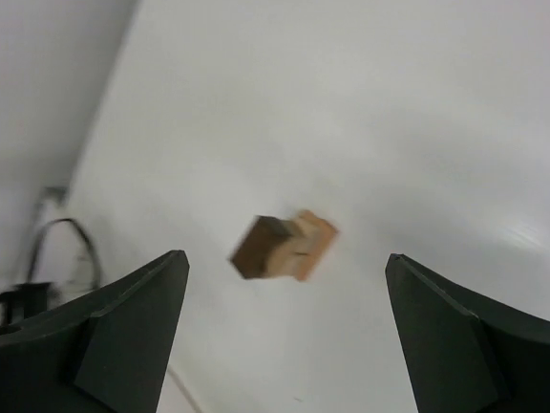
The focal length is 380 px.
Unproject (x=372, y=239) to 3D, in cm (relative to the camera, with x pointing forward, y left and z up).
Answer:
(40.2, -10.6, -3.6)

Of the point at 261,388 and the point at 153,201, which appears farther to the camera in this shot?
the point at 153,201

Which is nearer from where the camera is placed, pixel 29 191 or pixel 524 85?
pixel 524 85

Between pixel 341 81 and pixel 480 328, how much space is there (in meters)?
0.40

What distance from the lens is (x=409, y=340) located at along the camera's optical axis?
12.2 centimetres

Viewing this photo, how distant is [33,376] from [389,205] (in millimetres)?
368

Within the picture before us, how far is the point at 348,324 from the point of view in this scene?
0.41 metres

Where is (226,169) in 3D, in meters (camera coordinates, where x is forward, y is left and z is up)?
(0.539, 0.068, 0.052)

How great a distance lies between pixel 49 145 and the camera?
0.85 meters

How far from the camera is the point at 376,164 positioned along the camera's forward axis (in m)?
0.41

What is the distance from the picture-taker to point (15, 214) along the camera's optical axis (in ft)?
2.91

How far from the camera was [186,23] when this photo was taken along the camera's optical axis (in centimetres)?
61.9

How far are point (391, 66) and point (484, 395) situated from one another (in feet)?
1.28

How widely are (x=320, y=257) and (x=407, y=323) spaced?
1.026 ft

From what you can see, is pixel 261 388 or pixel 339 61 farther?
pixel 261 388

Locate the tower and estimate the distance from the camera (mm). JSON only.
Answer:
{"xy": [284, 247], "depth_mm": 380}

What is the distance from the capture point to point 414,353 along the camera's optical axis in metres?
0.12

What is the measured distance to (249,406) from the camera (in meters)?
0.48
